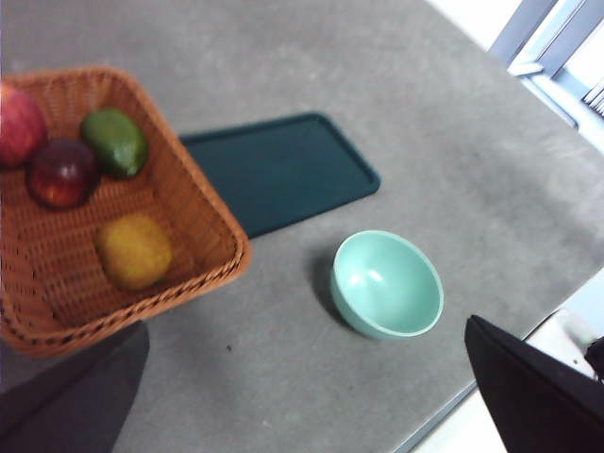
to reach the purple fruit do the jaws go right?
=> no
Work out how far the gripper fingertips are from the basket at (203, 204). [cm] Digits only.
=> 31.0
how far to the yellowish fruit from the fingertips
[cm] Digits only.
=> 28.0
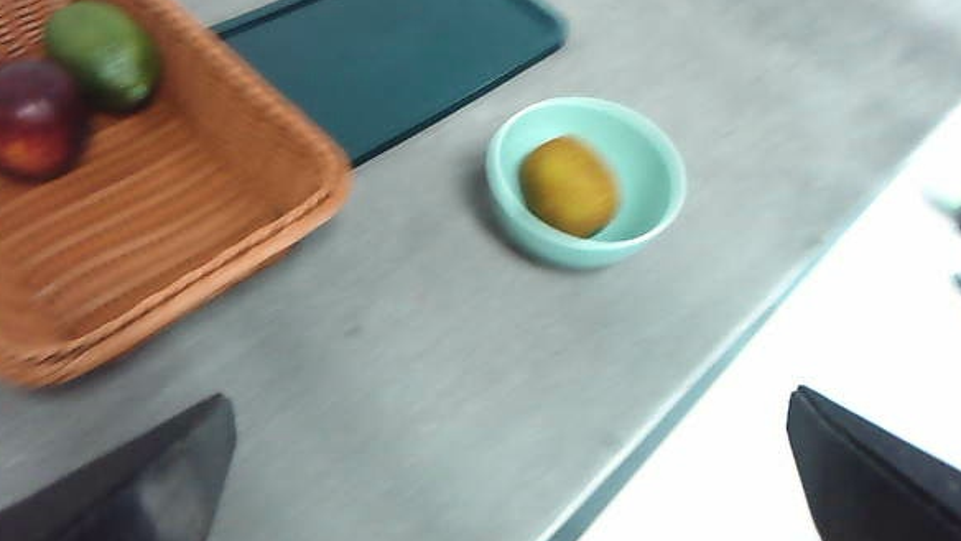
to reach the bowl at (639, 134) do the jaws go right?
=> yes
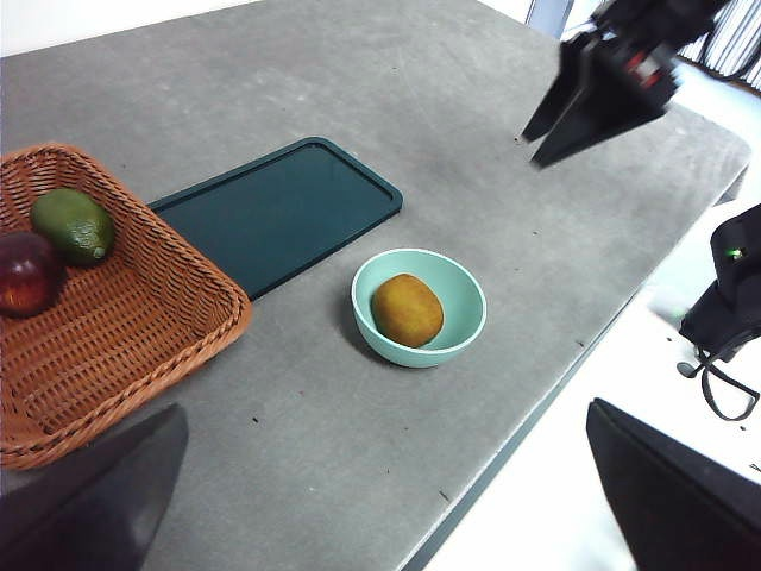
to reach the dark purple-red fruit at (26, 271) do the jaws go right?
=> no
